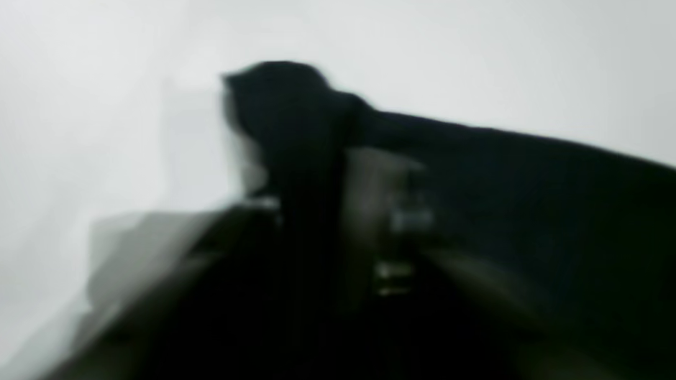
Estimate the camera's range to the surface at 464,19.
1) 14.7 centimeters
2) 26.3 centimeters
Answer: 1
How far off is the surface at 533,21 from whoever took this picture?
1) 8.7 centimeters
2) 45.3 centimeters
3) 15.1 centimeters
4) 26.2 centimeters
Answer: 3
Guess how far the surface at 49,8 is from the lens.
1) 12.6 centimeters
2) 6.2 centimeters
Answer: 1
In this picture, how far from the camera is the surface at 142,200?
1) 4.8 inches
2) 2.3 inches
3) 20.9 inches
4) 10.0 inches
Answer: 1
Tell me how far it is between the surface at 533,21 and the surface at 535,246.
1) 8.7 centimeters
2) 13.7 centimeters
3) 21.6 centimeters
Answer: 1
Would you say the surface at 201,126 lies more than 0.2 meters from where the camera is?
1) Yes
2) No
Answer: 2
